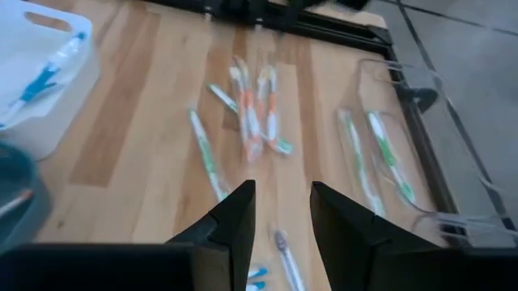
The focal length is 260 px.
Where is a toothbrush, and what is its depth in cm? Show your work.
Position in the image: (403, 186)
Endpoints: (369, 111), (411, 203)
Size in the image = √((411 − 369)² + (203 − 111)²) = 101 px
True size ≈ 18.1 cm
Distance from the camera = focal length × true size ÷ size in the image = 260 × 18.1 ÷ 101 = 46.6 cm
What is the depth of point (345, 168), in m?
0.42
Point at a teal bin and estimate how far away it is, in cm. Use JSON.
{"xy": [22, 221], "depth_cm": 23.8}
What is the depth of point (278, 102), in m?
0.47
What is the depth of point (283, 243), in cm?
33.7
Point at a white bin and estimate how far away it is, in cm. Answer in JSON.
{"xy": [33, 132], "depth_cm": 28.3}
